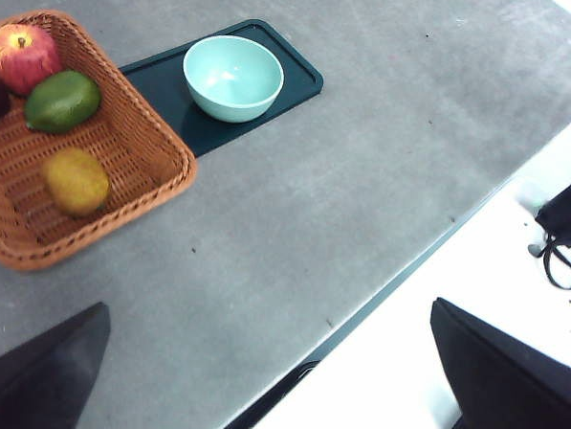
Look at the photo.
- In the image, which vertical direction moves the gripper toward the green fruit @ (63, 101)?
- Up
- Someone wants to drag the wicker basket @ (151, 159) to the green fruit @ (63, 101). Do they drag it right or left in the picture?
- Left
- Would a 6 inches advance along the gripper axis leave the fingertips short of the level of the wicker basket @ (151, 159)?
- Yes
